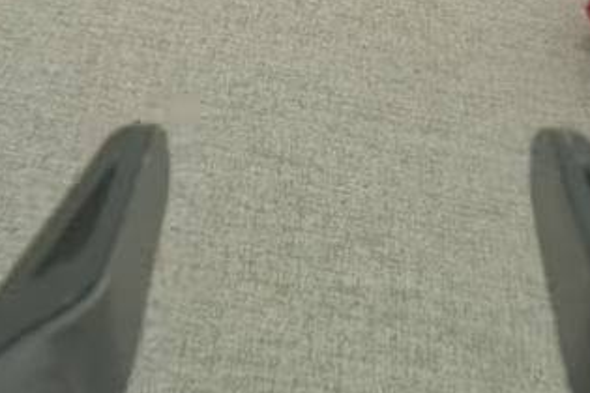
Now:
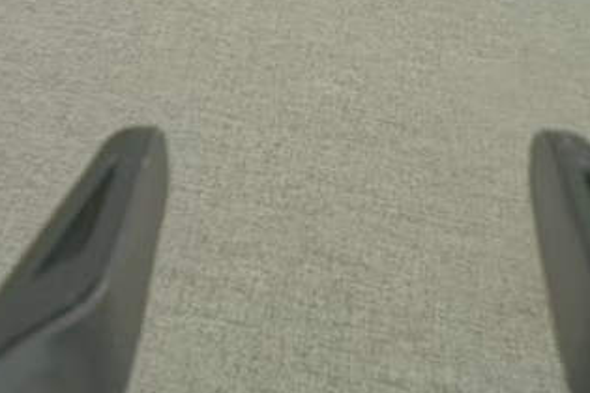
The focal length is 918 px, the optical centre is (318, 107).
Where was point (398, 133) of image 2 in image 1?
[355, 27]
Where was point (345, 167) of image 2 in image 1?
[297, 63]
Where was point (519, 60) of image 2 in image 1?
out of view
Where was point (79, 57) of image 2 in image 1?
out of view
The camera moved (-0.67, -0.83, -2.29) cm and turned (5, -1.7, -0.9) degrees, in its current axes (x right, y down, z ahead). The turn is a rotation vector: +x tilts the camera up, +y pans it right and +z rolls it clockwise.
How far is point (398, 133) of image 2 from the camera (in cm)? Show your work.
Match in image 1: (355, 27)
Lens distortion: small
With the camera's turn undone = (355, 27) rotated by (-5, 1.7, 0.9) degrees = (383, 108)
Disparity in y = 108 - 133 = -25 px
Pixels from centre = 108 - 107 = 1 px
Depth = (focal length × move down - pixels from centre × move ahead) / disparity = (918 × (-0.83) - 1 × (-2.29)) / (-25) = (-761.94 - (-2.29)) / (-25) = -759.65 / (-25) = 30.4 cm
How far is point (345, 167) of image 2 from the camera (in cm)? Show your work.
Match in image 1: (297, 63)
Lens distortion: small
With the camera's turn undone = (297, 63) rotated by (-5, 1.7, 0.9) degrees = (324, 143)
Disparity in y = 143 - 167 = -24 px
Pixels from centre = 143 - 107 = 36 px
Depth = (focal length × move down - pixels from centre × move ahead) / disparity = (918 × (-0.83) - 36 × (-2.29)) / (-24) = (-761.94 - (-82.44)) / (-24) = -679.5 / (-24) = 28.3 cm
